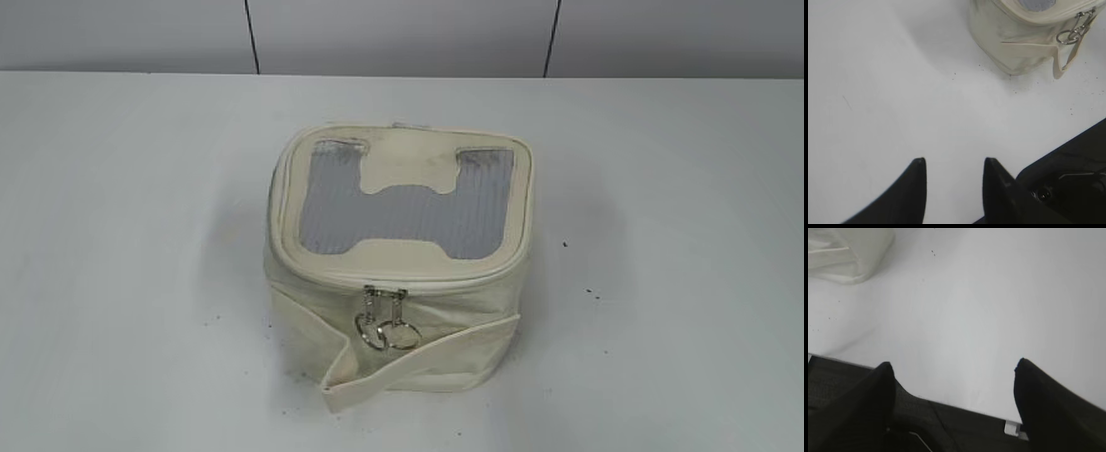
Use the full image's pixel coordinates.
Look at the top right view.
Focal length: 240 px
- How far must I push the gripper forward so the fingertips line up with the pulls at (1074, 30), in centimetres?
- 25.5 cm
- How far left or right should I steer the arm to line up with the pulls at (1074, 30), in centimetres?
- Right by 16.8 cm
